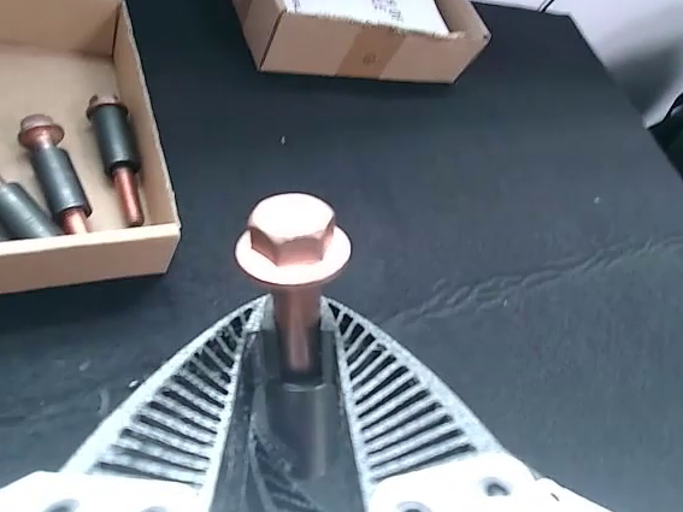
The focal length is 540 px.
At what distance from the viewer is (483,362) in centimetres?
30.7

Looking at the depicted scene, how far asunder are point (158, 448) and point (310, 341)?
3.7cm

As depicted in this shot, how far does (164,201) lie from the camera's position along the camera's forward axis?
0.834ft

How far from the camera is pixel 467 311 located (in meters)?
0.315

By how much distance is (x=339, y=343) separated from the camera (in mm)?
111

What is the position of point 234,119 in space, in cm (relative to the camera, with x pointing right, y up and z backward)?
(-6.0, 7.6, -30.5)

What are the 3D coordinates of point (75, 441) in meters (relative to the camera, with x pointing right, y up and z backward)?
(-0.106, -0.074, -0.221)

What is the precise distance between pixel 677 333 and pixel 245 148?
1.041 ft

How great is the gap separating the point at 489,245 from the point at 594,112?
201mm

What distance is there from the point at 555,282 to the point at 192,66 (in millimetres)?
259

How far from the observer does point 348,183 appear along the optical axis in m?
0.318

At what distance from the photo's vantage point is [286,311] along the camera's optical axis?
110 millimetres

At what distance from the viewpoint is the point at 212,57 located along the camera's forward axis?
12.75 inches

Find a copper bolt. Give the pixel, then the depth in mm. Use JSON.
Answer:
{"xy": [296, 243], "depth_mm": 105}

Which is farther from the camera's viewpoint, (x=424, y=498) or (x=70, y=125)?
(x=70, y=125)

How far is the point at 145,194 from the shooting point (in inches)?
10.63

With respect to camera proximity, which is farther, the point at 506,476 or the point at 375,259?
the point at 375,259

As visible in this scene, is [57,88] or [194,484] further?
[57,88]

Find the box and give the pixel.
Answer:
(63, 262)
